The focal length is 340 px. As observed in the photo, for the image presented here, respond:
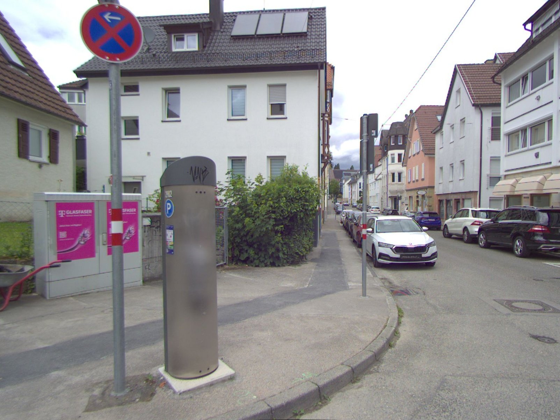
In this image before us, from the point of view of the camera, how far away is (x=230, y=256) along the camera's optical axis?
380 inches

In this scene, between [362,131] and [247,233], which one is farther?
[247,233]

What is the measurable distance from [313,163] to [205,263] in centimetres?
873

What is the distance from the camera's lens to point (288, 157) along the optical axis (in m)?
15.0

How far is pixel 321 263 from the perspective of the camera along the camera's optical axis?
976 cm

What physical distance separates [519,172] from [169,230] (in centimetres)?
2101

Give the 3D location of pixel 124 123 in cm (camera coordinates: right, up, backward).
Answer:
(-760, 406, -1741)

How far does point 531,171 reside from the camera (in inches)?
678

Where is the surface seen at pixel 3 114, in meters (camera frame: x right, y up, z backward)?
(-7.90, 2.63, -10.36)

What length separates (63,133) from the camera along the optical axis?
13088 mm

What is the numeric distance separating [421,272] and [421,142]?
105ft

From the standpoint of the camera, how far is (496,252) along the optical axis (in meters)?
12.4

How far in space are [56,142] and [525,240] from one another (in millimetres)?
16633

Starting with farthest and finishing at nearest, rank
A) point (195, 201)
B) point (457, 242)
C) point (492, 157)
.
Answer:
point (492, 157) → point (457, 242) → point (195, 201)

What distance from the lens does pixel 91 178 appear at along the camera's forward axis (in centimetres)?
1640

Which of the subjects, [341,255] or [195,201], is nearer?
[195,201]

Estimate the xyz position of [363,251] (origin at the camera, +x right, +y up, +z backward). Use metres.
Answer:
(3.14, -1.49, -12.78)

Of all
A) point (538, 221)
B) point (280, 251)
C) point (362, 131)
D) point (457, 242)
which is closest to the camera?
point (362, 131)

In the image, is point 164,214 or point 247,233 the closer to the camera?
point 164,214

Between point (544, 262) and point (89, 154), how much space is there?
18249mm

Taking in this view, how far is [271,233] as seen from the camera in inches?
376

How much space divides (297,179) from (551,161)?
1261 cm

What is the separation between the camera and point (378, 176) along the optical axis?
7446 centimetres
